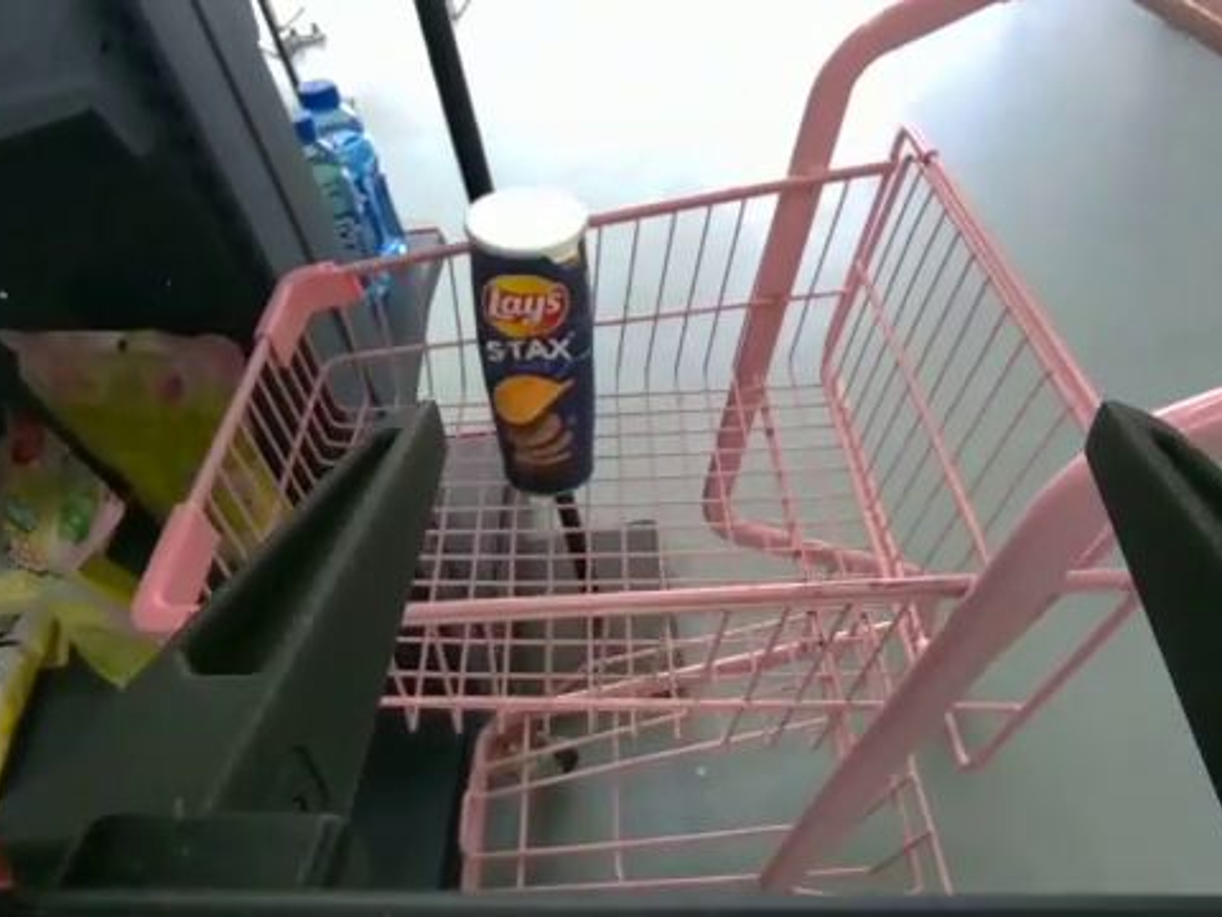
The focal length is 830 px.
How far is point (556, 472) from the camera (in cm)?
56.9
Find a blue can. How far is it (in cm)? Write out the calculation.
Location: (528, 220)
Edges: (478, 346), (592, 337)
Size in the image = √((592 - 478)² + (346 - 337)²) = 114 px
True size ≈ 6.9 cm
Depth = focal length · true size / size in the image = 830 · 6.9 / 114 = 50.2 cm
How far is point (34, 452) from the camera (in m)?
0.514
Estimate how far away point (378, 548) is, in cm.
10.0
